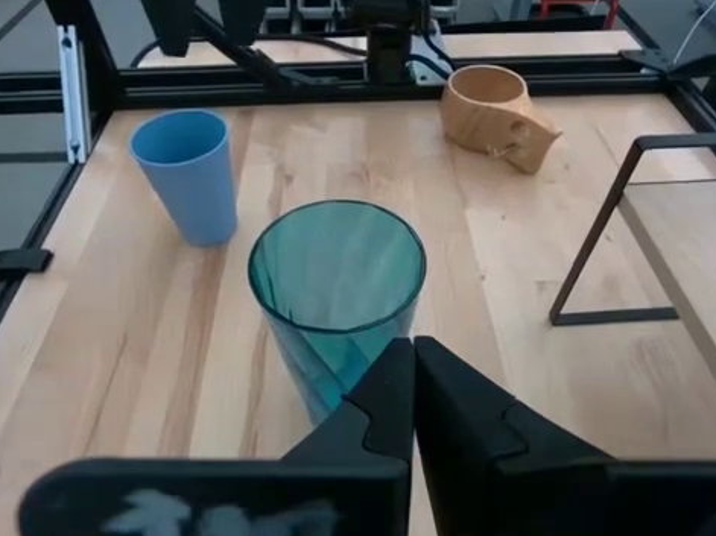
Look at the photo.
[INFO] far object pixel (713, 38) vs pixel (434, 255): Pixel (713, 38)
[INFO] the brown wooden mug near (497, 111) range from camera: 20.0 inches
[INFO] pixel (651, 116) depth: 23.8 inches
[INFO] Distance (pixel (651, 116), pixel (494, 40)): 10.0 inches
[INFO] pixel (494, 40)-pixel (696, 403) closer to camera: Pixel (696, 403)
[INFO] measured depth of pixel (376, 409): 2.8 inches
